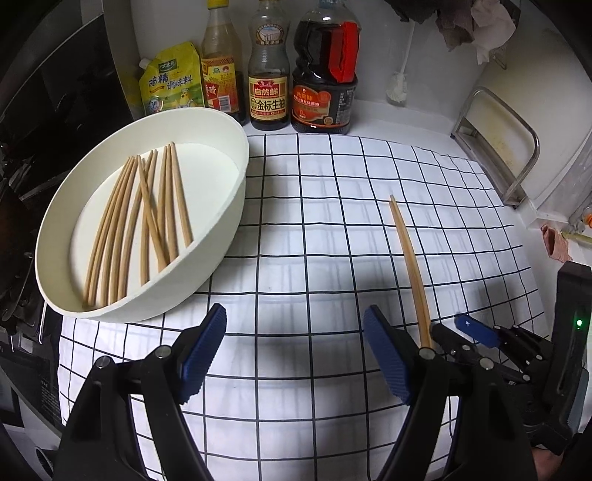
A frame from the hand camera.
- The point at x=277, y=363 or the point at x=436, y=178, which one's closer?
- The point at x=277, y=363.
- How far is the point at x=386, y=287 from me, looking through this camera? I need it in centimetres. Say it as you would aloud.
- Twenty-one centimetres.
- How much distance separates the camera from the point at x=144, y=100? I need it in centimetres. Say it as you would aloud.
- Twenty-eight centimetres.
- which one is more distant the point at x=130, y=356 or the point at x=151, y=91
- The point at x=151, y=91.
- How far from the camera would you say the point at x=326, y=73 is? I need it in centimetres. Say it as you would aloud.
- Twenty-four centimetres.
